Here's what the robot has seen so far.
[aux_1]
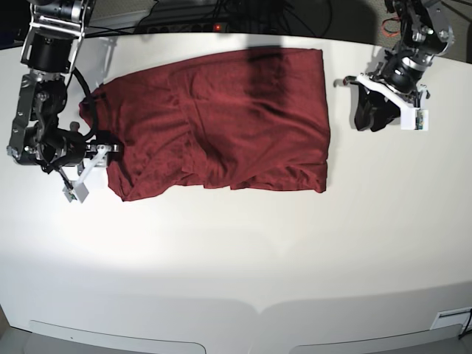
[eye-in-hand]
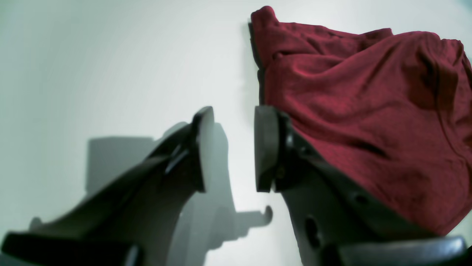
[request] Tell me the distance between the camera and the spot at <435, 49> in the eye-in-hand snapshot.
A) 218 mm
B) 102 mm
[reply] A) 218 mm
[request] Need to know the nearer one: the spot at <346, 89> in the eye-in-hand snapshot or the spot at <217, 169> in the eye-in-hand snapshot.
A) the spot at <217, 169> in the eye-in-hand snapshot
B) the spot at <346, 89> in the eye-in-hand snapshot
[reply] A) the spot at <217, 169> in the eye-in-hand snapshot
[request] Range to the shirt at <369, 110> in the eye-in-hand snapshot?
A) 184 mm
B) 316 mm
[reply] A) 184 mm
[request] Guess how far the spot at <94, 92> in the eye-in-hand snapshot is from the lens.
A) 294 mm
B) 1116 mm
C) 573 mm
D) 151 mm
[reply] D) 151 mm
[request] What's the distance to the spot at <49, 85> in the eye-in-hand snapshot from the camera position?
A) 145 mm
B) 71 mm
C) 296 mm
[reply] A) 145 mm
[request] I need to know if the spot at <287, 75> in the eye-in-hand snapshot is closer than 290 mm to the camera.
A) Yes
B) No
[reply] A) Yes
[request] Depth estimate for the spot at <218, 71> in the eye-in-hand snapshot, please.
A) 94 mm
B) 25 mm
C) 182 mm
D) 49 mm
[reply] C) 182 mm
